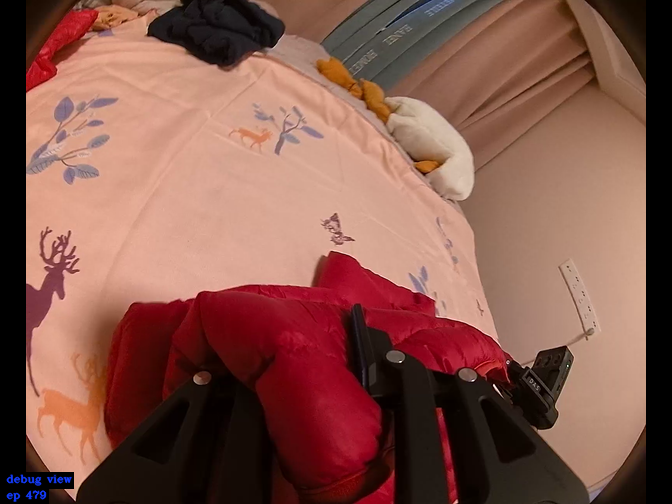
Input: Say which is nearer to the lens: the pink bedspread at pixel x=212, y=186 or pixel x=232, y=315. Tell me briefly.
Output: It looks like pixel x=232, y=315 is nearer.
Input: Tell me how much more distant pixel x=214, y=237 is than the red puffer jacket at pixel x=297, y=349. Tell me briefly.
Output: I'd say 11.6 centimetres.
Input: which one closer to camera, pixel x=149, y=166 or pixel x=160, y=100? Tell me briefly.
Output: Pixel x=149, y=166 is the nearer one.
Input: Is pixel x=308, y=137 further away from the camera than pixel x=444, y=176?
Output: nope
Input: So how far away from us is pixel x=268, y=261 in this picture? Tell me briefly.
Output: The camera is 21.8 centimetres from pixel x=268, y=261.
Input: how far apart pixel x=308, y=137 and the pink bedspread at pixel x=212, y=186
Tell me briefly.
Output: That's roughly 27.3 centimetres.
